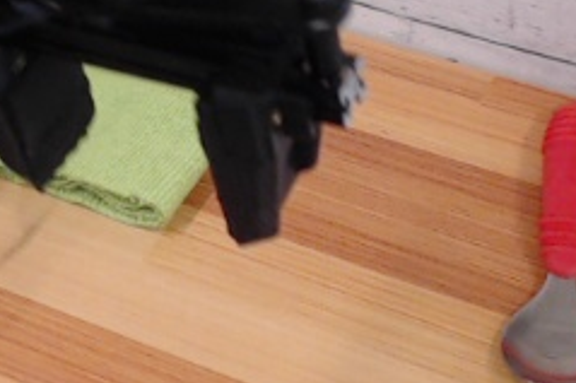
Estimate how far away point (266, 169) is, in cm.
27.6
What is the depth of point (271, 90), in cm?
26.3
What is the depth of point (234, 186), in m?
0.287
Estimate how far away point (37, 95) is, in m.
0.316
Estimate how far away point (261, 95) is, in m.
0.261
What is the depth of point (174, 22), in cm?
28.1
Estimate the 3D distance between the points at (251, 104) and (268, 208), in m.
0.033
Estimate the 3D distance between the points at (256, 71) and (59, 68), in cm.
7.0
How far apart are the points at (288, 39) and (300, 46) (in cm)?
0.6
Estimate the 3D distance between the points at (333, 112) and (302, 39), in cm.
1.5
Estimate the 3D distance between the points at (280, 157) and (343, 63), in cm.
2.2
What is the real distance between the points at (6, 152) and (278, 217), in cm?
6.6
